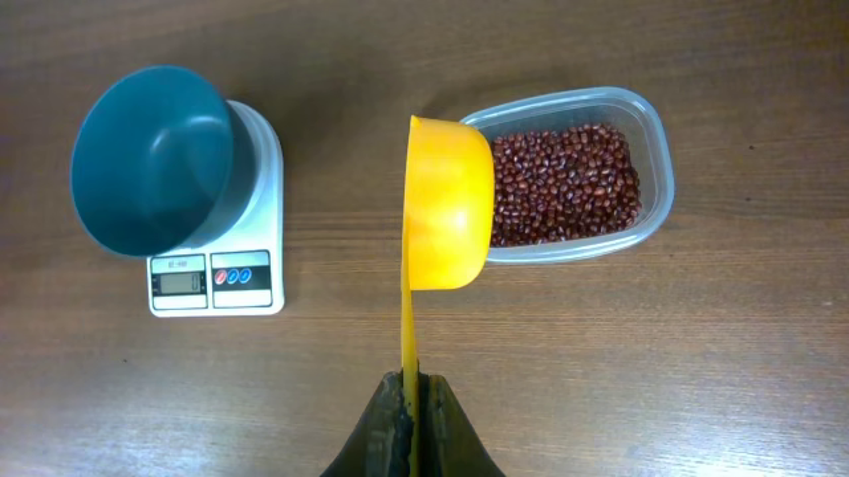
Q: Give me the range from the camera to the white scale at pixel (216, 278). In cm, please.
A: 43.0 cm.
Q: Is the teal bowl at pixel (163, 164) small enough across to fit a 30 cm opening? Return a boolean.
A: True
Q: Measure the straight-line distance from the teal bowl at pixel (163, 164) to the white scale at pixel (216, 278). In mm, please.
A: 129 mm.
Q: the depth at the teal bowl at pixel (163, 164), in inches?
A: 17.2 in.
